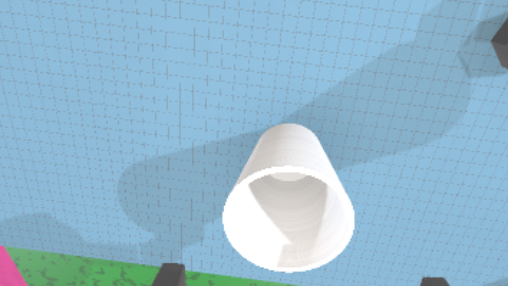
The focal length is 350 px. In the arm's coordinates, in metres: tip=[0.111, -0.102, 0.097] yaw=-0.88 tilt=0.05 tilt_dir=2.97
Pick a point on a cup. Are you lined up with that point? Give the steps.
Cup: pixel (289, 204)
Spot straight below the gripper: (296, 165)
Gap right in the image ≈ -0.005 m
Gap up in the image ≈ -0.017 m
Image right, in the arm's axes = (cos(yaw), sin(yaw)) = (cos(-0.88), sin(-0.88)) = (0.637, -0.771)
Image up, in the arm's axes = (-sin(yaw), cos(yaw)) = (0.771, 0.637)
Move = gap right × image right + gap up × image up = -0.005 × (0.637, -0.771) + (-0.017) × (0.771, 0.637) = (-0.016, -0.007) m
Target = tip + move = (0.111, -0.102) + (-0.016, -0.007) = (0.095, -0.109) m
Length of the move = √((-0.016)² + (-0.007)²) = 0.017 m
Lined up (within 0.02 m)? 0.017 < 0.02, so yes
